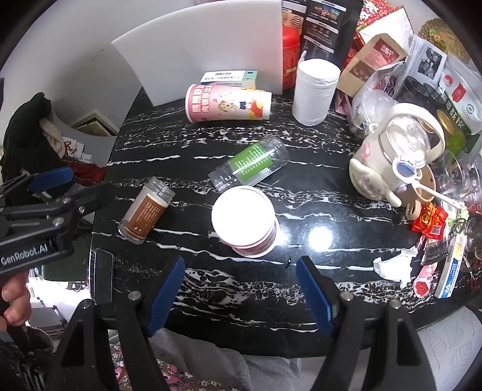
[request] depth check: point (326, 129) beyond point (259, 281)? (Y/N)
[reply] Y
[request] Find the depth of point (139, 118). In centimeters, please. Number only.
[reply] 42.7
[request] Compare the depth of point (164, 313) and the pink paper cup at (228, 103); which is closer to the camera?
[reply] point (164, 313)
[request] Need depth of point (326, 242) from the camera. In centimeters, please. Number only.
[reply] 28.4
